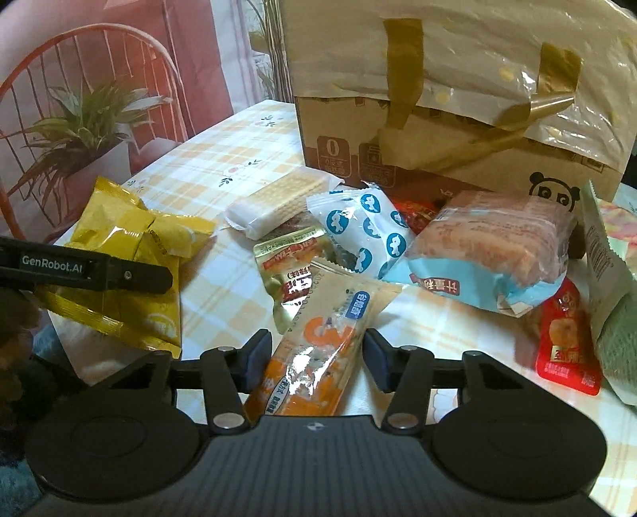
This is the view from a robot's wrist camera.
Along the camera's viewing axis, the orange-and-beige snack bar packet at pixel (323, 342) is 0.130 m out.
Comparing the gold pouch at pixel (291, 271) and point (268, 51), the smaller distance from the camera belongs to the gold pouch at pixel (291, 271).
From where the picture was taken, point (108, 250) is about 0.165 m away.
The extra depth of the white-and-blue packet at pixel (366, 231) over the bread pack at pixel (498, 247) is 0.055 m.
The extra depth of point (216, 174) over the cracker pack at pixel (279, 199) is 0.107 m.
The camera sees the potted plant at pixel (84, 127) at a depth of 0.350 m.
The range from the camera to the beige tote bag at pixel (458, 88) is 0.162 m.
